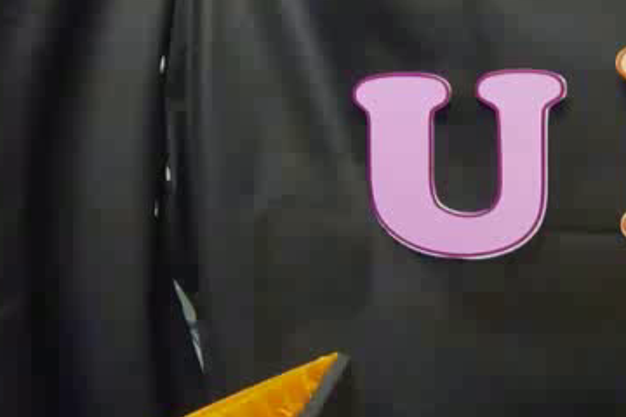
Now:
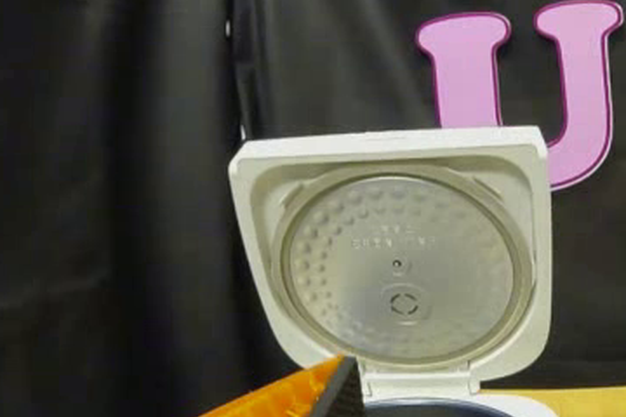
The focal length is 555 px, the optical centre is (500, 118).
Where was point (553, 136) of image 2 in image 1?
[486, 205]
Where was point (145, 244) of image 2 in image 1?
[61, 282]
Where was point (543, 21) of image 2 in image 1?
[485, 88]
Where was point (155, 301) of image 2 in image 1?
[69, 341]
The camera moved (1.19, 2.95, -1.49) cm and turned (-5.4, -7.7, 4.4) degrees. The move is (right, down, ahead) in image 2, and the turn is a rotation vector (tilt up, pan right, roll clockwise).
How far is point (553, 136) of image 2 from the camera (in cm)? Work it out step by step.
Same point in image 1: (486, 205)
Lens distortion: too large to triangulate
Estimated depth ≈ 77.0 cm
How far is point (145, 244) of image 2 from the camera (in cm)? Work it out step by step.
Same point in image 1: (61, 282)
Lens distortion: too large to triangulate
Estimated depth ≈ 60.5 cm
